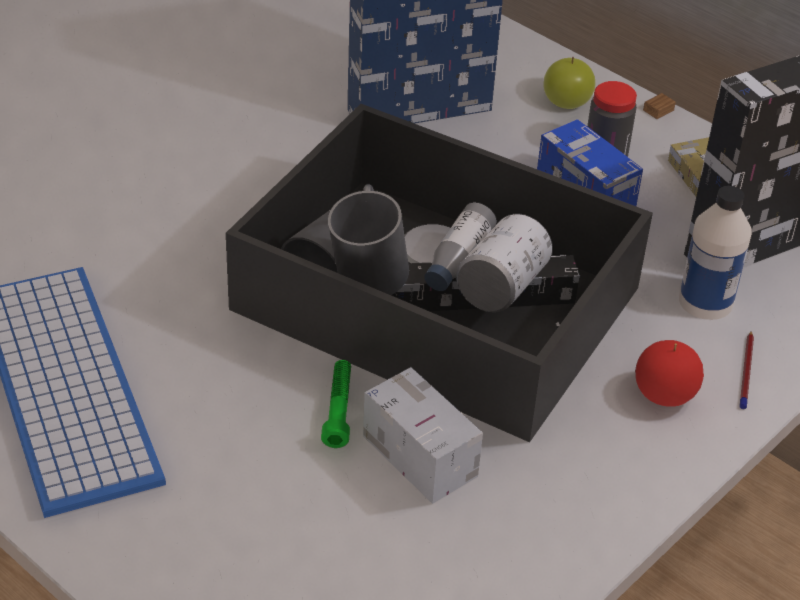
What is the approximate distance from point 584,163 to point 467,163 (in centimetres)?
15.4

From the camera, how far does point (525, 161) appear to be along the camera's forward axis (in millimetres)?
2107

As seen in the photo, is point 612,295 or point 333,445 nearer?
point 333,445

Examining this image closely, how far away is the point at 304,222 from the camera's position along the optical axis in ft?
6.38

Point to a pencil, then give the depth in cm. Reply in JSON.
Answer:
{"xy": [746, 371], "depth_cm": 181.8}

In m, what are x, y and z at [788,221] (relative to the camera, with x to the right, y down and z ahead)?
(0.482, -0.097, 1.951)

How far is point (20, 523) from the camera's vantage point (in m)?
1.62

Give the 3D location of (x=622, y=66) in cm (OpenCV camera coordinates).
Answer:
(34.1, -35.8, 241.0)

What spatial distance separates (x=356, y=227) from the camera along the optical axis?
71.51 inches

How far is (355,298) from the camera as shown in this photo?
5.710ft

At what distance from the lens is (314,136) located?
6.983 ft

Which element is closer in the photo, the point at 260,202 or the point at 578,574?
the point at 578,574

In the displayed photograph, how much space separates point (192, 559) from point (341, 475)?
189 mm

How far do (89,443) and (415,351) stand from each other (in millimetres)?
367

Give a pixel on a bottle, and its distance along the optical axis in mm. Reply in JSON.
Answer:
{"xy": [459, 244], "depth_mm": 1835}

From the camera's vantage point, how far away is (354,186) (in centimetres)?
203.8

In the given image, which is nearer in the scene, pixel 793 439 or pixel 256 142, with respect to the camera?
pixel 256 142

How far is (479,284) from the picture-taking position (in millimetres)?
1776

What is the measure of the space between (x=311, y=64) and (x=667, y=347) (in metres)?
0.77
